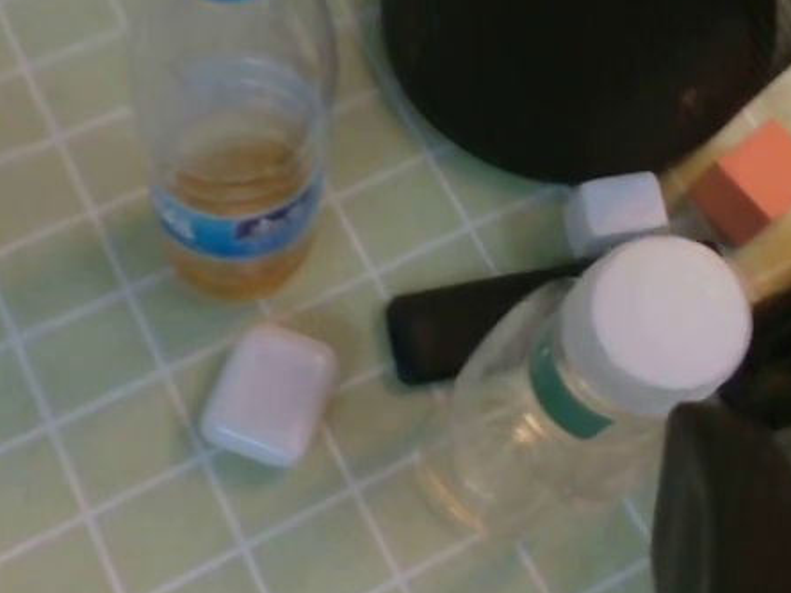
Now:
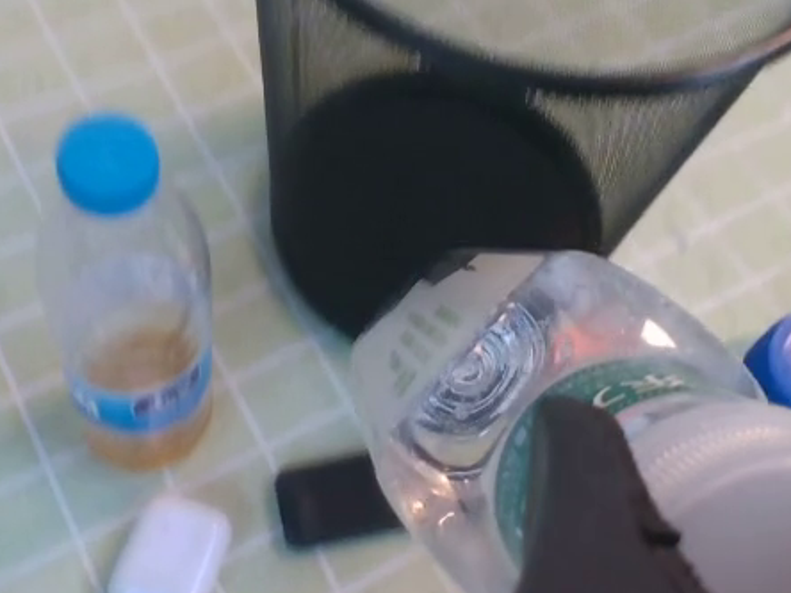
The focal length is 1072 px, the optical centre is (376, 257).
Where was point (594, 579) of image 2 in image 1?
on the gripper
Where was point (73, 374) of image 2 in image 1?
[164, 190]
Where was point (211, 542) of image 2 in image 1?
[315, 375]
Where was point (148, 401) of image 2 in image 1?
[252, 221]
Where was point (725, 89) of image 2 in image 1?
out of view
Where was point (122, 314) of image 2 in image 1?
[226, 120]
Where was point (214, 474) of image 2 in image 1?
[317, 306]
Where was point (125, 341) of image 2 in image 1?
[229, 153]
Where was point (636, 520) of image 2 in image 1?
on the gripper
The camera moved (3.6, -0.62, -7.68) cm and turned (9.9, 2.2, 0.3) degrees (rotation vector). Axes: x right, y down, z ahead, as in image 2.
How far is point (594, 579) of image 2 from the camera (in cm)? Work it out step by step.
Same point in image 1: it moves with the camera, so can't triangulate
Estimated depth ≈ 7.4 cm
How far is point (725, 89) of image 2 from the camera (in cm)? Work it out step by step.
Same point in image 1: out of view, so can't triangulate
Estimated depth ≈ 37.1 cm
